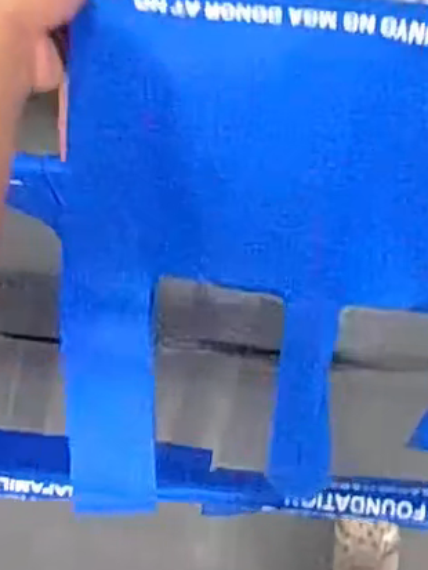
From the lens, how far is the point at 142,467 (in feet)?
1.634

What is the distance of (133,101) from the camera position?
481mm

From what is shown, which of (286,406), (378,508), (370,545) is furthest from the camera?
(370,545)

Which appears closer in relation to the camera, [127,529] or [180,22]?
[180,22]

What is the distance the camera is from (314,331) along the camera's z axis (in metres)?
0.480

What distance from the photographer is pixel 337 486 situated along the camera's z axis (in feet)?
2.978

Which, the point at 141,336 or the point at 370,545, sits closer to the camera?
the point at 141,336

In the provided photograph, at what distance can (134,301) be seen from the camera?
0.486 m

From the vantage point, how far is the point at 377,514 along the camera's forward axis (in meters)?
0.892

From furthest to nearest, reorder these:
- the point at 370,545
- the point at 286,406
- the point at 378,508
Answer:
the point at 370,545 → the point at 378,508 → the point at 286,406

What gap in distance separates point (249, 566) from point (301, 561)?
0.300 ft

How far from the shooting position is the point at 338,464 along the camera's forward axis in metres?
1.036

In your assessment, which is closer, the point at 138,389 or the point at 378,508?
the point at 138,389

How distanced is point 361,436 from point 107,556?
543 mm

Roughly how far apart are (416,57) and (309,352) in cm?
18.7

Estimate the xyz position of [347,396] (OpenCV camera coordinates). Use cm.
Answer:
(17.5, 14.7, 103.3)

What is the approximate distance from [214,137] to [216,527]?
3.326 feet

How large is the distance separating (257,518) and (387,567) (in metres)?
0.245

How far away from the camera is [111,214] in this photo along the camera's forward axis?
0.482 m

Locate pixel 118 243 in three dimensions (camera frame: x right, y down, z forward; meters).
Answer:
(-0.057, -0.024, 0.483)

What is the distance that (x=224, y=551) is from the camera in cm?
134.7

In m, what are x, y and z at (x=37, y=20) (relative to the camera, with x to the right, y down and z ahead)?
(-0.095, -0.144, 0.453)
